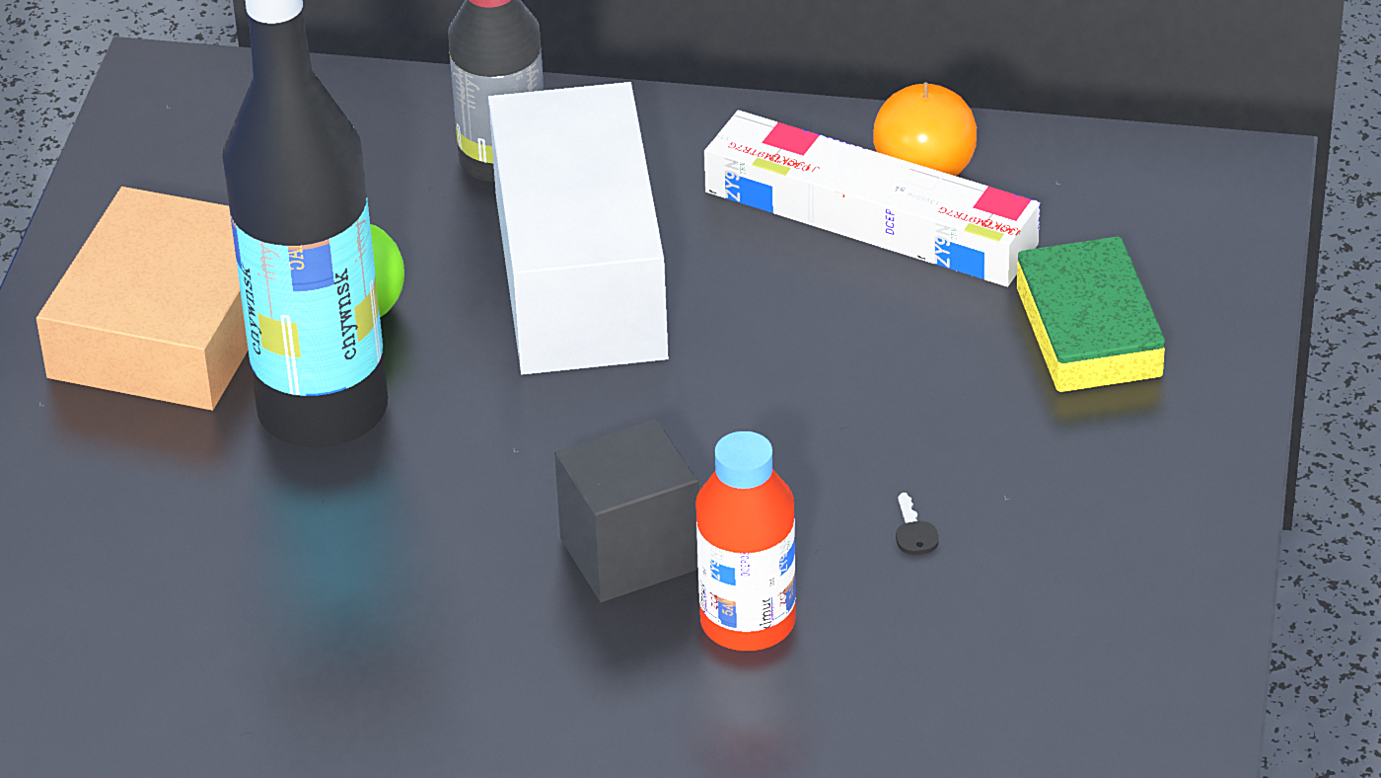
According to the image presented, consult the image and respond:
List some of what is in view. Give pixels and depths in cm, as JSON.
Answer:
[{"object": "bottle", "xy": [303, 244], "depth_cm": 220.9}, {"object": "sponge", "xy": [1090, 314], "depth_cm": 233.3}]

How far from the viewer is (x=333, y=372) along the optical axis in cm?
227.4

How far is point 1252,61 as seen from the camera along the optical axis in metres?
2.806

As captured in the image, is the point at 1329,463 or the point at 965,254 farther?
the point at 1329,463

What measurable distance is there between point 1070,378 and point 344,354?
0.414 metres

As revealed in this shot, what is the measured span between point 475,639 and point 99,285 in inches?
13.23

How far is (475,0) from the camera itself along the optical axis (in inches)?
94.81

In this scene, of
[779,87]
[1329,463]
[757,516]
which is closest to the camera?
[757,516]

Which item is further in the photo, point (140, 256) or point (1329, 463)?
point (1329, 463)

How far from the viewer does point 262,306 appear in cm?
224.7

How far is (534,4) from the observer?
2.879m

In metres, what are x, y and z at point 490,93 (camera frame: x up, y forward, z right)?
(0.178, 2.436, -0.120)

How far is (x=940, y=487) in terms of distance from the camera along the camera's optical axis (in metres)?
2.271

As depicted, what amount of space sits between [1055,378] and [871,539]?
0.163 m

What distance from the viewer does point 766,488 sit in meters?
2.121

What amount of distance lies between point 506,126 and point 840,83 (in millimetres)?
533

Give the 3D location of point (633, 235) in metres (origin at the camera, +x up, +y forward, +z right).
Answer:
(0.088, 2.319, -0.032)

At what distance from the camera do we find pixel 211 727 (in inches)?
84.62
